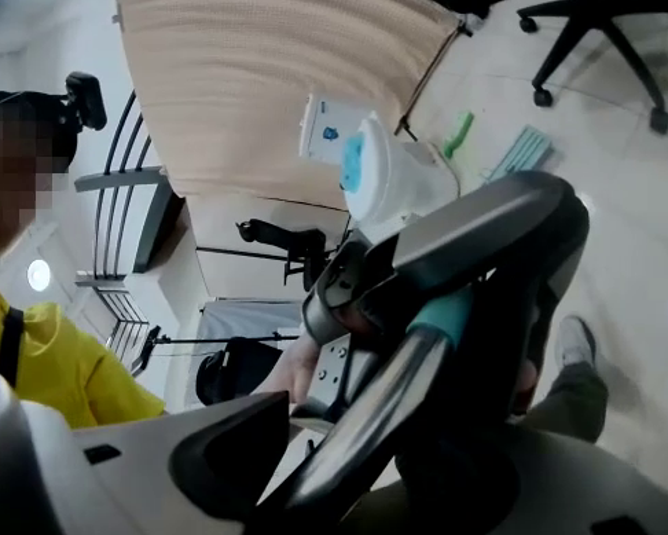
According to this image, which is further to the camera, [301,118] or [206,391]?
[301,118]

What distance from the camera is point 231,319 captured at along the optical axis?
8.294ft

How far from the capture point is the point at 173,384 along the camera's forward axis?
2277mm

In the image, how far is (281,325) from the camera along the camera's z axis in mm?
2612

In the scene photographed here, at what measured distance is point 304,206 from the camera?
1996 millimetres

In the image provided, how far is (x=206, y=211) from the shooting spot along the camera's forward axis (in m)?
1.932

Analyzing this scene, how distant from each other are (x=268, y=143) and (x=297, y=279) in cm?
163.1

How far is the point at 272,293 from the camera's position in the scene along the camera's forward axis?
9.207 ft

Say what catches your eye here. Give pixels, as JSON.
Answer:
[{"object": "shiny shaft", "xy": [374, 409]}]

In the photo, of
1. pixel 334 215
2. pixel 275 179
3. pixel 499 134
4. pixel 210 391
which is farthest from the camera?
pixel 334 215

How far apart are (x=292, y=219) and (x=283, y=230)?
0.976ft

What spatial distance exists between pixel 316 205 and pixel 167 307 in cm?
265.3

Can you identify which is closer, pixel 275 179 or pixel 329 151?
pixel 329 151

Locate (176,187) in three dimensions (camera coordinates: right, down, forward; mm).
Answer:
(-1413, -761, 1612)

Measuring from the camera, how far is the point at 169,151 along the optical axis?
1.313 meters

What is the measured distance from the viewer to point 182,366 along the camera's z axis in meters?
2.463

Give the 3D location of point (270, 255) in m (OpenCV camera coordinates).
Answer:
(-0.739, -0.152, 2.374)

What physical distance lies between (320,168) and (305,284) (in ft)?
3.468
